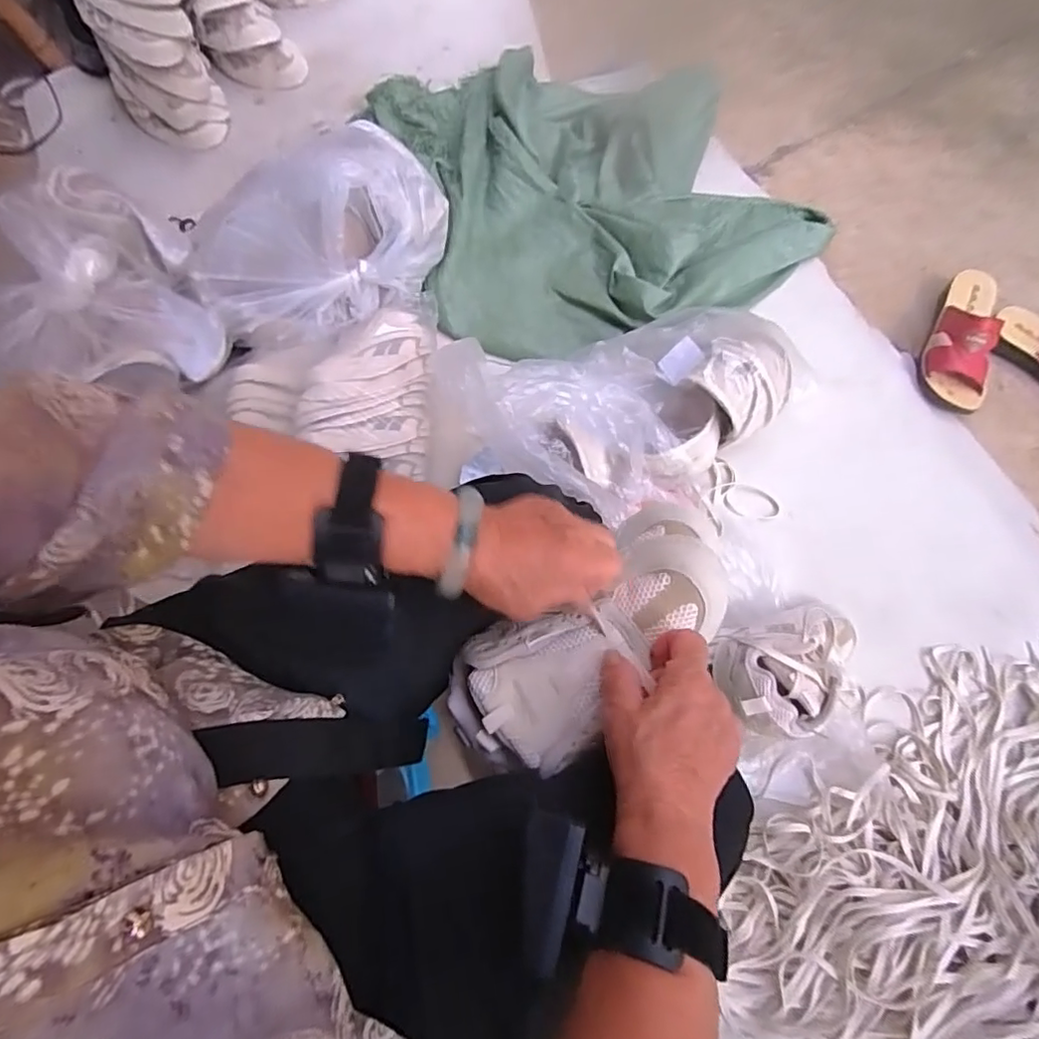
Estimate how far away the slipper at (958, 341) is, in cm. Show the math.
Opposite edges: (979, 270), (947, 409)
Real size parallel to the image plane ≈ 20.8 cm
Apparent size = √((979 - 947)² + (409 - 270)²) = 143 px
Focal length ≈ 570 px
Distance = focal length × real size / apparent size = 570 × 20.8 / 143 = 82.9 cm
